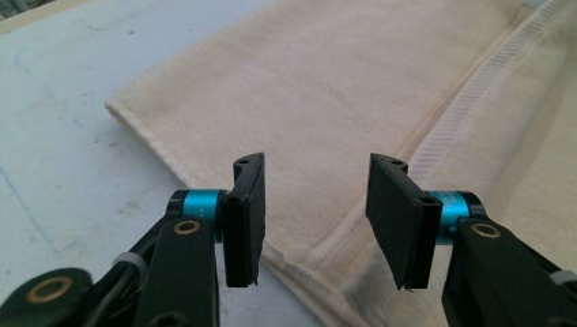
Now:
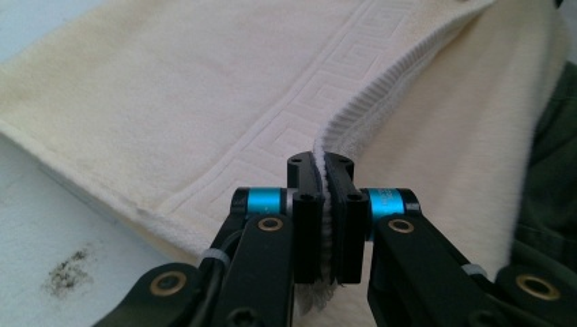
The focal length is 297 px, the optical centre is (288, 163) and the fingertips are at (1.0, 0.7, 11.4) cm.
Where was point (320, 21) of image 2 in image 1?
[443, 63]
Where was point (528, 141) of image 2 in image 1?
out of view
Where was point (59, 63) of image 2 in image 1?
[191, 78]
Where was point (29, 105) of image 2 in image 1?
[168, 119]
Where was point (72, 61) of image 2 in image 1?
[202, 76]
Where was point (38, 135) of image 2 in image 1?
[179, 155]
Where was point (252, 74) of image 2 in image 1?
[375, 110]
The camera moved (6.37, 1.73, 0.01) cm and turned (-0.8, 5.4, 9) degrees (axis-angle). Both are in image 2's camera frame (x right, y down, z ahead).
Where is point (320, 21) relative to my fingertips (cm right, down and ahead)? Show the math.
Same point in image 1: (443, 63)
Lens distortion: small
Corrected for the turn = (443, 63) rotated by (0.8, -5.4, -9) degrees = (393, 42)
Parallax in x = 393 − 320 = 73 px
Pixels from centre = 393 − 288 = 105 px
Depth = (focal length × move right − pixels from centre × move ahead) / parallax = (297 × 6.37 − 105 × 0.01) / 73 = (1891.89 − 1.05) / 73 = 1890.84 / 73 = 25.9 cm
Right of the camera = (x − centre x) × depth / focal length = (320 − 288) × 25.9 / 297 = 2.8 cm
Down from the camera = (y − centre y) × depth / focal length = (21 − 163) × 25.9 / 297 = -12.4 cm
Offset = (right, down, depth) − fingertips = (2.8, -12.4, 25.9) − (1.0, 0.7, 11.4) = (1.8, -13.1, 14.5) cm
Is that point where the fingertips would close? no
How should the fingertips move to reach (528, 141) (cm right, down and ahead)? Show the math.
Same point in image 1: out of view, so can't triangulate
Estimated depth ≈ 18.4 cm
Right of the camera ≈ 15.1 cm
Down from the camera ≈ -1.4 cm
Offset = (right, down, depth) − fingertips = (15.1, -1.4, 18.4) − (1.0, 0.7, 11.4) = (14.1, -2.1, 7.0) cm
Is that point where the fingertips would close? no
